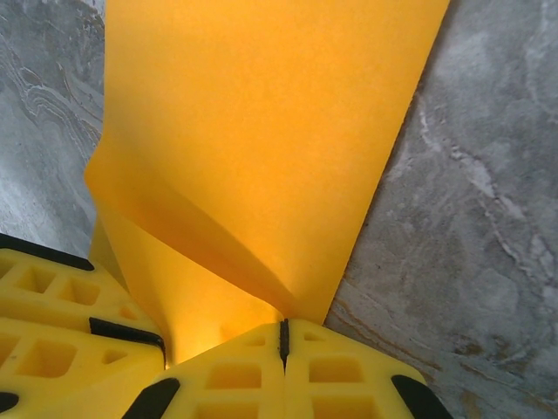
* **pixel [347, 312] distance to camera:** 86 mm
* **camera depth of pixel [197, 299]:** 107 mm
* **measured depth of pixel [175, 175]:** 105 mm
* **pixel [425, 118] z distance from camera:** 67 mm
